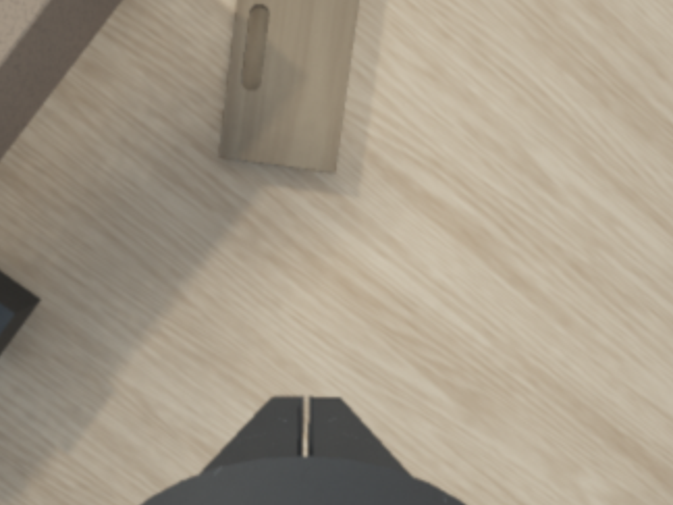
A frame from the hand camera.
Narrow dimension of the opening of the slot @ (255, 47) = 8 mm
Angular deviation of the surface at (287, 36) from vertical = 90 degrees
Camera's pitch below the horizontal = 82 degrees
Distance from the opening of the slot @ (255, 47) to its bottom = 7 mm
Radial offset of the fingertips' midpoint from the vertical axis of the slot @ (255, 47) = 104 mm
